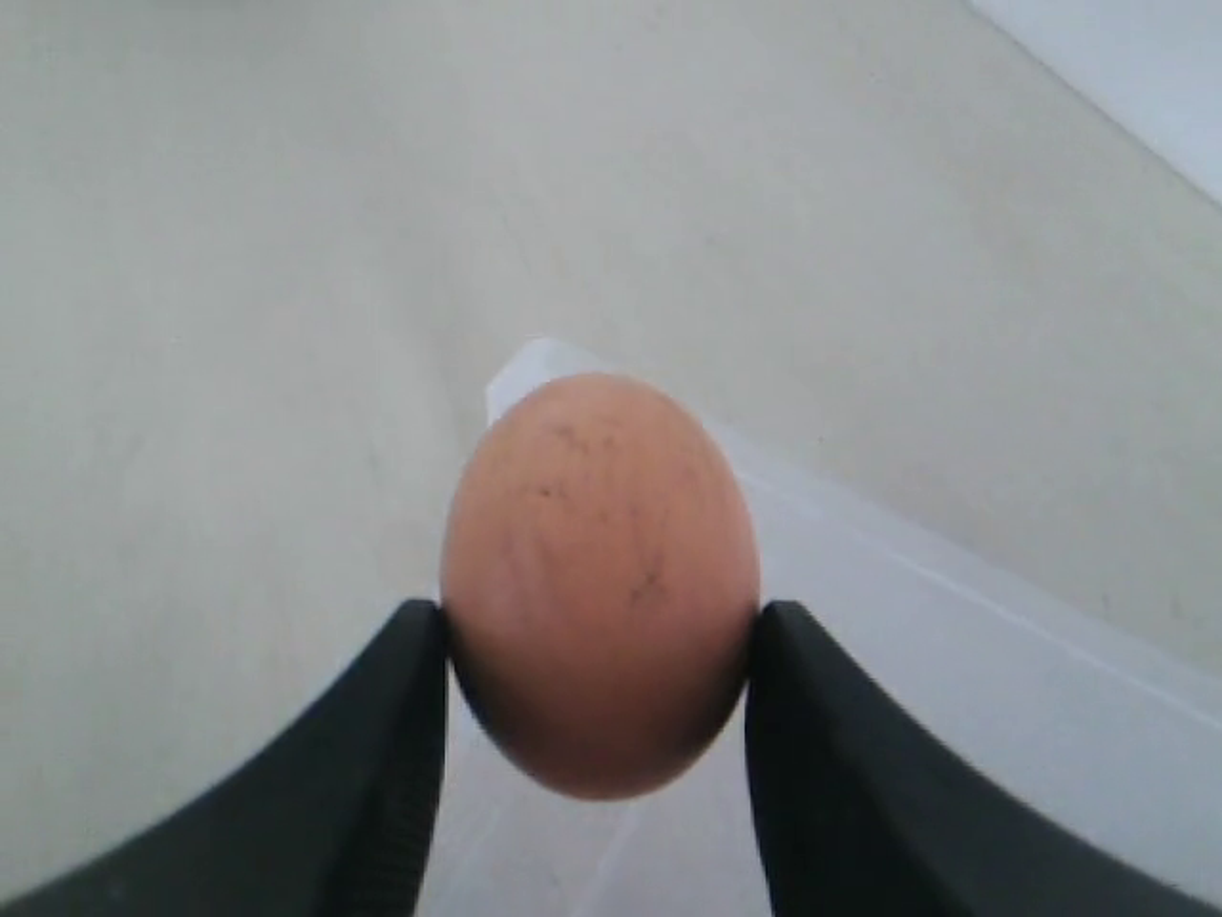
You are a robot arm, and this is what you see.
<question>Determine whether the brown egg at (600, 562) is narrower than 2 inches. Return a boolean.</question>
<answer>True</answer>
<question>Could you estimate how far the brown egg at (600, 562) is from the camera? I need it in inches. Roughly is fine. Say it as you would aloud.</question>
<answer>Four inches.</answer>
